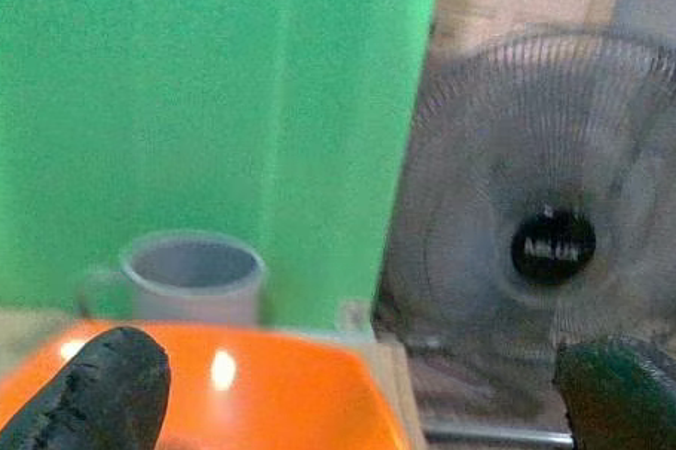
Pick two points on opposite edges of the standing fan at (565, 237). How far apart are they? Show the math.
Real size ~ 39.6 cm
Endpoints: (539, 364), (609, 31)
Size in pixels = sqrt((609 - 539)**2 + (364 - 31)**2) = 340 px
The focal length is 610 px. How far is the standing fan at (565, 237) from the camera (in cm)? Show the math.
Distance = focal length * real size / size in pixels = 610 * 39.6 / 340 = 71.0 cm
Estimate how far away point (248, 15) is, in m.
0.327
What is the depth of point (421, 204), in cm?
66.3
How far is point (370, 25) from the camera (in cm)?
33.1
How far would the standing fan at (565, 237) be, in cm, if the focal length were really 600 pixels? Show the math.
Distance = focal length * real size / size in pixels = 600 * 39.6 / 340 = 69.9 cm
